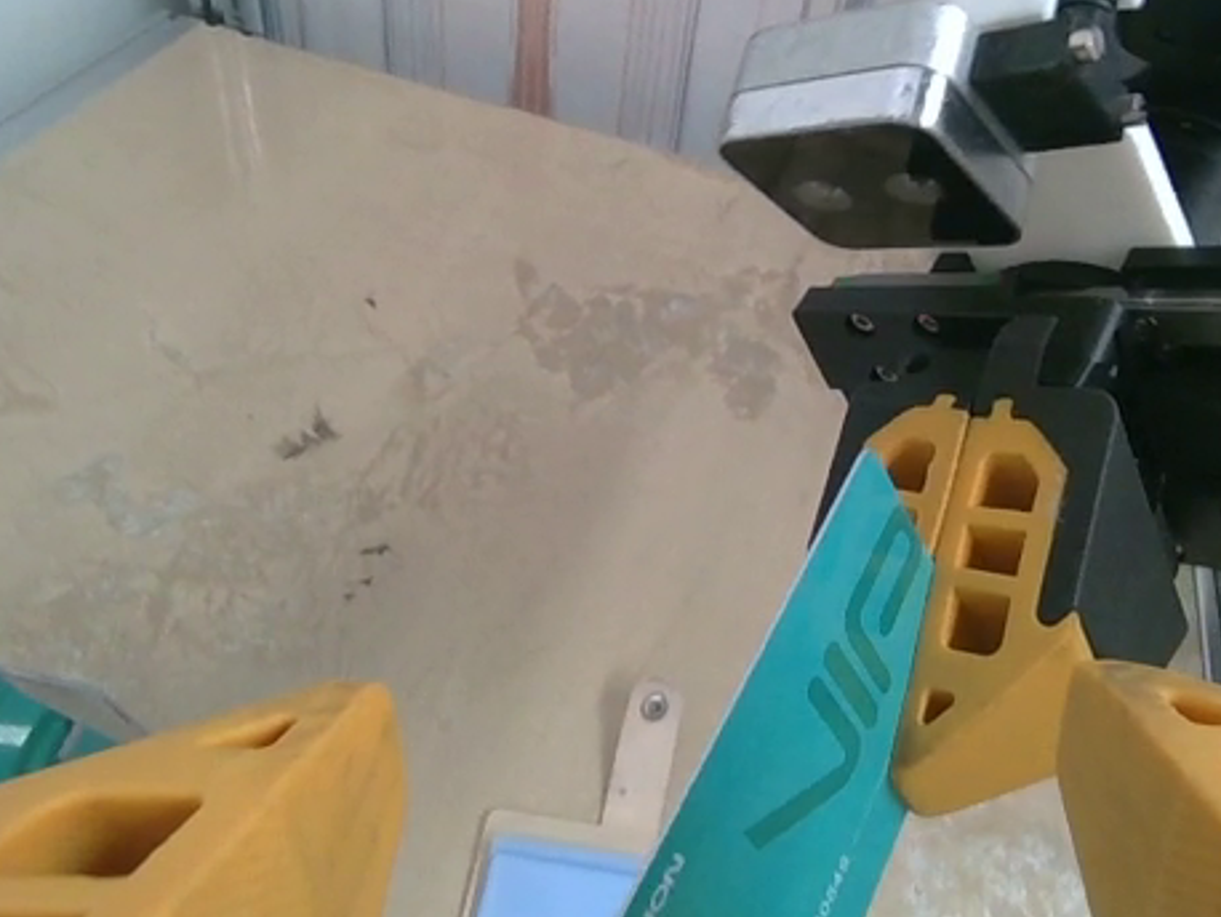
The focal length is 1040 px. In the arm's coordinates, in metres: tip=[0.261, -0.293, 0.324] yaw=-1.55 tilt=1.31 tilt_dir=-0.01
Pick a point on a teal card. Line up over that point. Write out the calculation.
Teal card: at (803, 771)
Where the gripper would land: (667, 900)
Gap right in the picture: about 0.018 m
Gap up in the picture: about 0.021 m
Picture right, in the arm's axes = (cos(yaw), sin(yaw)) = (cos(-1.55), sin(-1.55)) = (0.021, -1.000)
Picture up, in the arm's axes = (-sin(yaw), cos(yaw)) = (1.000, 0.021)
Move = gap right * picture right + gap up * picture up = 0.018 * (0.021, -1.000) + 0.021 * (1.000, 0.021) = (0.021, -0.018) m
Goal = tip + move = (0.261, -0.293) + (0.021, -0.018) = (0.282, -0.311) m
Length of the move = sqrt(0.021^2 + (-0.018)^2) = 0.028 m
Lined up to begin with (within 0.02 m)? 0.028 >= 0.02, so no
